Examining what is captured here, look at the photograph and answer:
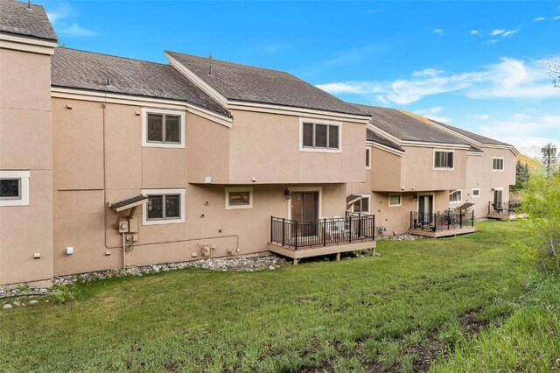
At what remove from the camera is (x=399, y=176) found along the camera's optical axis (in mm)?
18688

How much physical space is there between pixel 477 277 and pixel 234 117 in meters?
8.75

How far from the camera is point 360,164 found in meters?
15.1

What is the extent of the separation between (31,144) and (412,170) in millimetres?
17366

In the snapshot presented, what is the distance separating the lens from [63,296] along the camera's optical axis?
8430mm

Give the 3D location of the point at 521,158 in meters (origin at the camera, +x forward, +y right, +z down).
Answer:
(43.53, 30.54, -3.48)

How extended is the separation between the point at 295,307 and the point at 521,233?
18139mm

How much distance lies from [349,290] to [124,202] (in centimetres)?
726

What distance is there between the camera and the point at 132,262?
1140 centimetres

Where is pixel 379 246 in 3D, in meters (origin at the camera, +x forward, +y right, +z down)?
(16.59, 4.78, 2.88)

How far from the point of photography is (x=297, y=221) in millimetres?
14219

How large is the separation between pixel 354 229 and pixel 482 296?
8287mm

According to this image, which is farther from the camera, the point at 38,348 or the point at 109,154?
the point at 109,154

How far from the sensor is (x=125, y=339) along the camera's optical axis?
5984 millimetres

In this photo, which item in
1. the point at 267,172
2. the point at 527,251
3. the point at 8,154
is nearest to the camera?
the point at 527,251

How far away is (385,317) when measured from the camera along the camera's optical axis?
6.32m

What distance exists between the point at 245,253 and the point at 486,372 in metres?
10.7

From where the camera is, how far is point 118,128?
11195 mm

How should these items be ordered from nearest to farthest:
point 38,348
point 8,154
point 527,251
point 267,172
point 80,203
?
point 38,348 → point 527,251 → point 8,154 → point 80,203 → point 267,172

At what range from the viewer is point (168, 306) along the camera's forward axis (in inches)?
311

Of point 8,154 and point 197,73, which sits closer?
point 8,154

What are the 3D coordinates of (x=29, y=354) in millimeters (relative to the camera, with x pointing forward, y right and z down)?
(5434, -3950, 2640)
